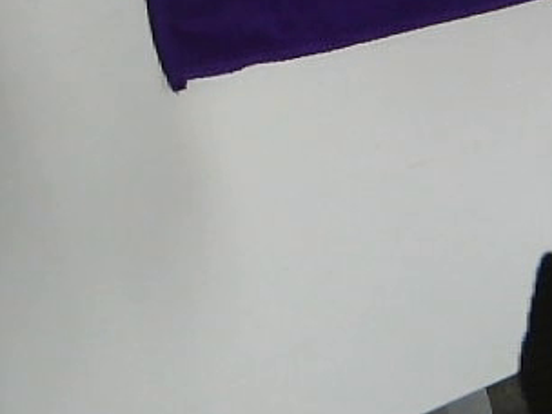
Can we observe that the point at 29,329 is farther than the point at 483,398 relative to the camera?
No

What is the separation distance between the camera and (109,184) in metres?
0.290

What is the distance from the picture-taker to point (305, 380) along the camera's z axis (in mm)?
328

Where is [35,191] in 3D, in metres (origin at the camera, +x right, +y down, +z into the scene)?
(-0.076, -0.004, 0.278)

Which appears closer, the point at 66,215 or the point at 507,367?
the point at 66,215

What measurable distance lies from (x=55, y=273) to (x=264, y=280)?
2.93 inches

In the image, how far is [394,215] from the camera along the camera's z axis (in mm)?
342

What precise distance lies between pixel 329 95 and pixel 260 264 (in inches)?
2.58

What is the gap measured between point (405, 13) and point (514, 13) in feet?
0.173

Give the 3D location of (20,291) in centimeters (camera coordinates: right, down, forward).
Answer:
(-7.9, 2.7, 27.8)

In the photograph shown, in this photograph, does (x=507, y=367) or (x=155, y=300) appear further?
(x=507, y=367)

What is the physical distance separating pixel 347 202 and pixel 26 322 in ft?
0.400

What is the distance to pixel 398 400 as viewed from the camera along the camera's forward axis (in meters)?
0.347

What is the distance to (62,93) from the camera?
0.281 metres

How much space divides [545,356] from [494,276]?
24.4cm

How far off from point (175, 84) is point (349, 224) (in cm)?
8.4

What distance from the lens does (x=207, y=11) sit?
0.988 ft

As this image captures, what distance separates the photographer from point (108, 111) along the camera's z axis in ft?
0.945

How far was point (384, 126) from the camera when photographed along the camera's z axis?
1.110ft

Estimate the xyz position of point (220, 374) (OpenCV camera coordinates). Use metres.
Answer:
(-0.019, 0.056, 0.312)

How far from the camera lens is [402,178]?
0.343 meters
